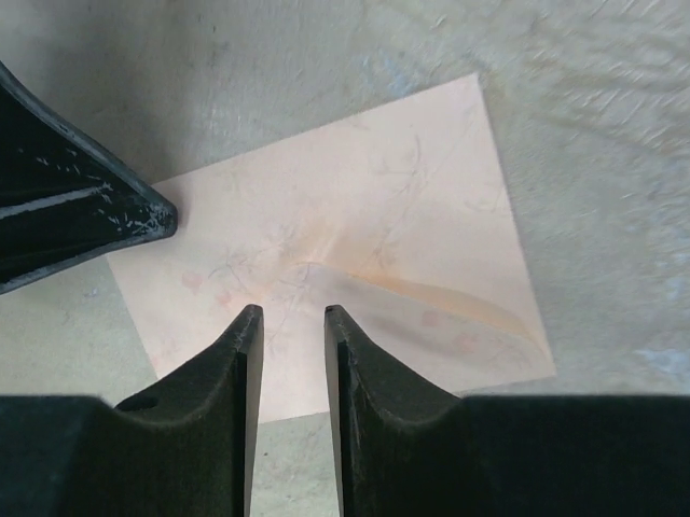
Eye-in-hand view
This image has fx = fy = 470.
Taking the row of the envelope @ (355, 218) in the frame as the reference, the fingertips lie below it.
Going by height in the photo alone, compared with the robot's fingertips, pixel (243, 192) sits higher.
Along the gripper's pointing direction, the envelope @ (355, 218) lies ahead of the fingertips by 0.05 m.
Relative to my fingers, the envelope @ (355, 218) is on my right.
